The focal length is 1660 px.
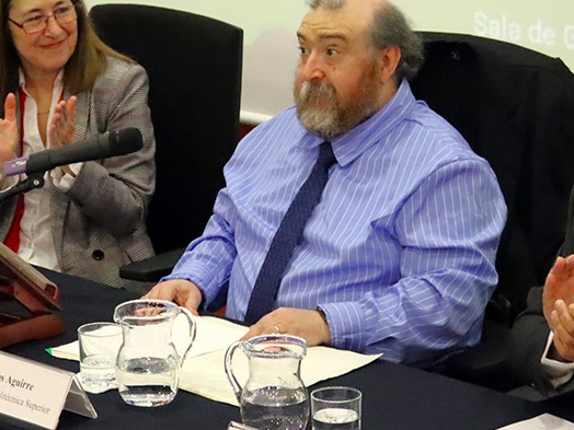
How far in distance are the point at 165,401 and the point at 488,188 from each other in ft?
2.71

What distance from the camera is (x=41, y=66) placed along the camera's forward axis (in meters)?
3.32

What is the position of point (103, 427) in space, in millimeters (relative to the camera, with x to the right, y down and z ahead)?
(-243, 281, 2201)

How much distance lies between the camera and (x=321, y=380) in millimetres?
2380

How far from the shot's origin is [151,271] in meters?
3.12

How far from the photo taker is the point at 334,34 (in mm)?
2908

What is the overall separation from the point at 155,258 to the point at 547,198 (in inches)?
29.7

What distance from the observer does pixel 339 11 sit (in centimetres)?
293

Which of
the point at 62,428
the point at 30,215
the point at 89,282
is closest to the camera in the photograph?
the point at 62,428

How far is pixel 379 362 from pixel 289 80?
1548 millimetres

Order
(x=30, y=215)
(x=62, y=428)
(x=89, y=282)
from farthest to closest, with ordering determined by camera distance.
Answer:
(x=30, y=215) > (x=89, y=282) > (x=62, y=428)

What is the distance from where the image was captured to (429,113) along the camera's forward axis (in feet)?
9.73

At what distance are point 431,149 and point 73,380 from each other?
0.91 metres

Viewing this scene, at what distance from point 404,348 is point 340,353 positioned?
259mm

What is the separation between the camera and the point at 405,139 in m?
2.89

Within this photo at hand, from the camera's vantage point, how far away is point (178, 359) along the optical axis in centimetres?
231

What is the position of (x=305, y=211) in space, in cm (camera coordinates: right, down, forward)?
(3, -1, 297)

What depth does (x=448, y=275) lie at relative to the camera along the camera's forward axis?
2.75 metres

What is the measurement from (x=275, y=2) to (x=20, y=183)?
4.47ft

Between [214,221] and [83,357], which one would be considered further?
[214,221]

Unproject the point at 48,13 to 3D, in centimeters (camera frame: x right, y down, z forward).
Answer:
(-47, -40, 327)

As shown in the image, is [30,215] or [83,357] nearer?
[83,357]

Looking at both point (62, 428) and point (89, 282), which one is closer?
point (62, 428)
